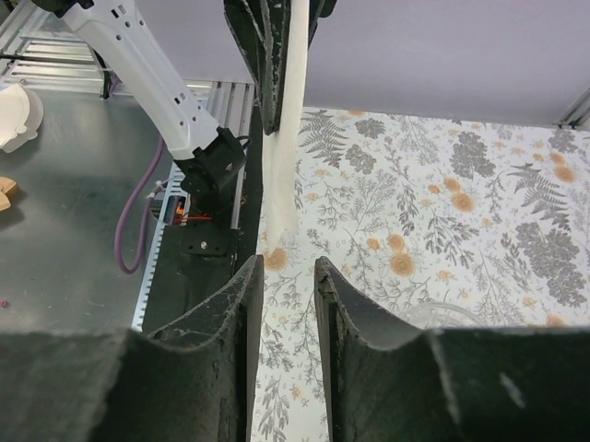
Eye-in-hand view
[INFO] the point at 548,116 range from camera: 822 mm
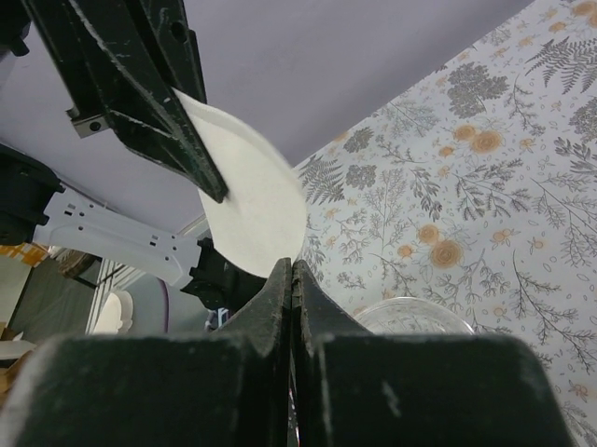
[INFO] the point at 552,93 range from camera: 493 mm
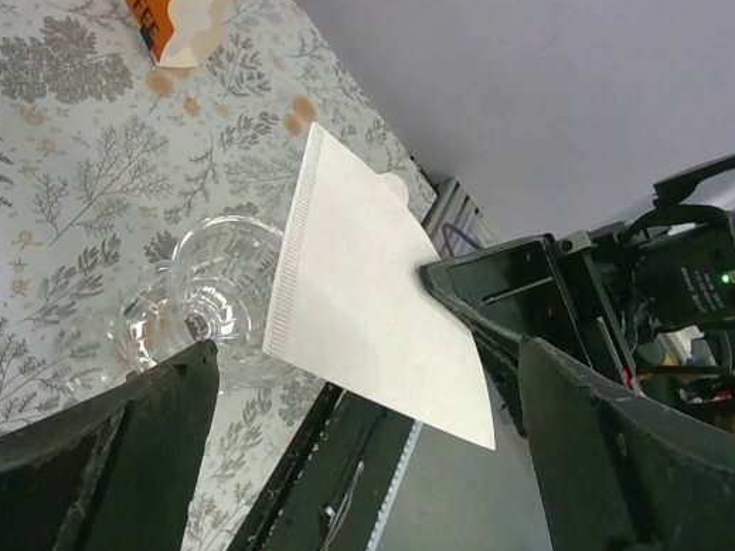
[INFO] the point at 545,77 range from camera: 792 mm
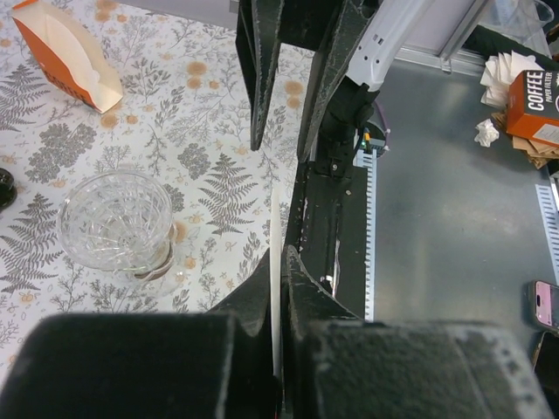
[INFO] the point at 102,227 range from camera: 332 mm
